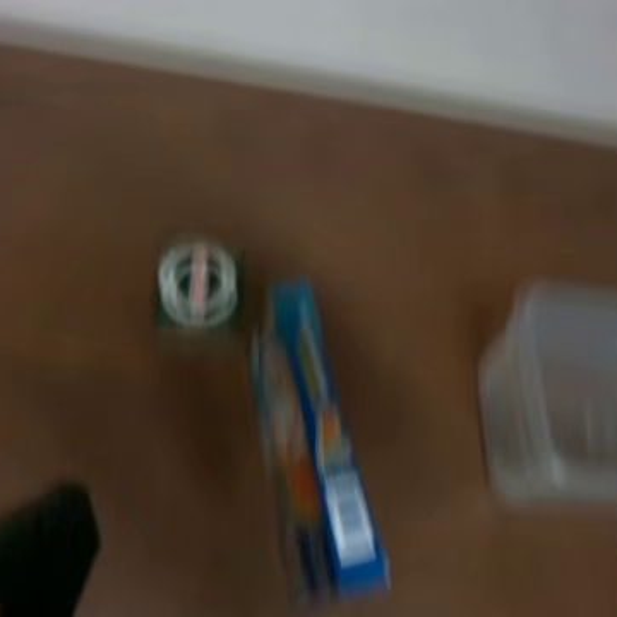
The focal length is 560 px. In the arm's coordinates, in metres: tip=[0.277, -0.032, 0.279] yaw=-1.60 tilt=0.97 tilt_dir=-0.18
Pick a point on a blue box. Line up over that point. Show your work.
Blue box: at (335, 559)
Spot straight below the gripper: (239, 579)
Error right in the picture ≈ 0.038 m
Error up in the picture ≈ 0.005 m
Picture right, in the arm's axes = (cos(yaw), sin(yaw)) = (cos(-1.60), sin(-1.60)) = (-0.029, -1.000)
Picture up, in the arm's axes = (-sin(yaw), cos(yaw)) = (1.000, -0.029)
Move = error right × picture right + error up × picture up = 0.038 × (-0.029, -1.000) + 0.005 × (1.000, -0.029) = (0.004, -0.038) m
New position = tip + move = (0.277, -0.032) + (0.004, -0.038) = (0.281, -0.070) m
Distance to move = √(0.004² + (-0.038)²) = 0.038 m
Lined up before the move (within 0.02 m)? 0.038 ≥ 0.02, so no
